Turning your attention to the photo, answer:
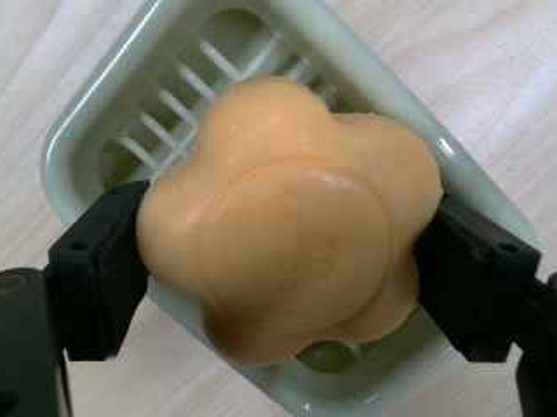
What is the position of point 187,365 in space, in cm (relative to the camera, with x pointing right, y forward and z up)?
(-3.7, 14.8, -6.3)

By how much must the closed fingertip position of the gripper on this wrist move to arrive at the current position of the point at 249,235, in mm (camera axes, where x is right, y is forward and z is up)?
(-7, -39, -3)

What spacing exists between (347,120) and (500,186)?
0.257 ft

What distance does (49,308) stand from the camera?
0.06 m

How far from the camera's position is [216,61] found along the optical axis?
0.10 m

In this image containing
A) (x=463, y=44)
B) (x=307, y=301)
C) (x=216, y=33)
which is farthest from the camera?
(x=463, y=44)

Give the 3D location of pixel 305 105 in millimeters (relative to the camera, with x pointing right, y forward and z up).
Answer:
(5, 74, 20)

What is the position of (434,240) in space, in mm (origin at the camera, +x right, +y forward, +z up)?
(35, 88, -7)

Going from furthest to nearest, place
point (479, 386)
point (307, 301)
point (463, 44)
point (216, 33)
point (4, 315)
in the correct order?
point (479, 386), point (463, 44), point (216, 33), point (307, 301), point (4, 315)

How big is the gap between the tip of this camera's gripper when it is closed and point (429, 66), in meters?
0.07

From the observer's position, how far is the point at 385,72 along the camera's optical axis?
98 millimetres

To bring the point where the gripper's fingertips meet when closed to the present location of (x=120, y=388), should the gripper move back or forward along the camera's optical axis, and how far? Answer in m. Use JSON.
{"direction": "forward", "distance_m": 0.039}

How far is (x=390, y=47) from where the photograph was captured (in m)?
0.12

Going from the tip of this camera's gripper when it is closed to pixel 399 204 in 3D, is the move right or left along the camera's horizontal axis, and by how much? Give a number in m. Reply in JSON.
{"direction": "right", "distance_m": 0.023}

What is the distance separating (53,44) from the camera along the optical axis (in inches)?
4.61

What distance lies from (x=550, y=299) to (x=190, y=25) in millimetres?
95

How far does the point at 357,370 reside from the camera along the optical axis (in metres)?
0.12

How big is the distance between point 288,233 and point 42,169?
6.8 centimetres

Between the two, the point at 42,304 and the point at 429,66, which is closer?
the point at 42,304

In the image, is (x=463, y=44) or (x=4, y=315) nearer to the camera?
(x=4, y=315)

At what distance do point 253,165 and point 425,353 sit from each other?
7.8cm

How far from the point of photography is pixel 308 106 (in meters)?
0.07

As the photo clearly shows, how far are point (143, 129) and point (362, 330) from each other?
0.08 m

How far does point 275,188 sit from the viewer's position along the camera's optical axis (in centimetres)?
7.0

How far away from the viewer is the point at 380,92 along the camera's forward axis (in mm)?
99

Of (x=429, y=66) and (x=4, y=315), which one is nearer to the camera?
(x=4, y=315)

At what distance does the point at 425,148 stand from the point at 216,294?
0.05m
